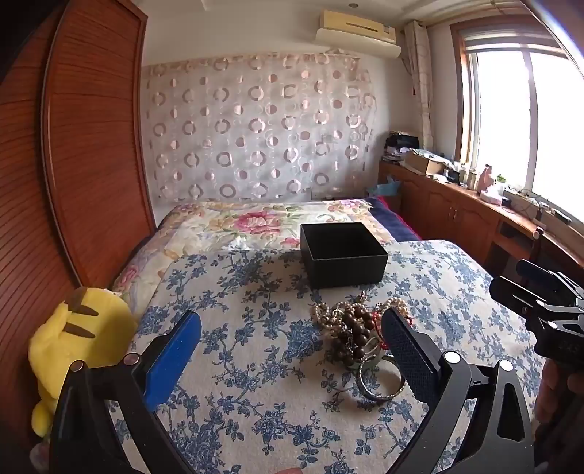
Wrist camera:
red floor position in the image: not visible
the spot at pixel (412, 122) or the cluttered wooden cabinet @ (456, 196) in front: the cluttered wooden cabinet @ (456, 196)
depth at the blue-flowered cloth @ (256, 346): 0.26 metres
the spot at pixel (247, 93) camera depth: 1.66 metres
